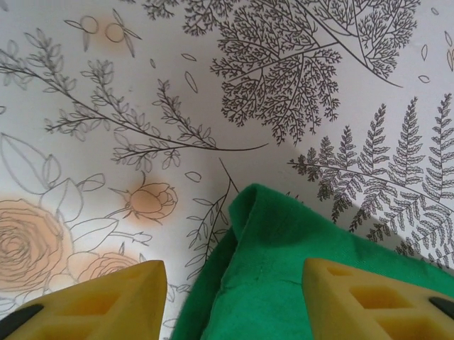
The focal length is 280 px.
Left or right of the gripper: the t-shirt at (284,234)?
Right

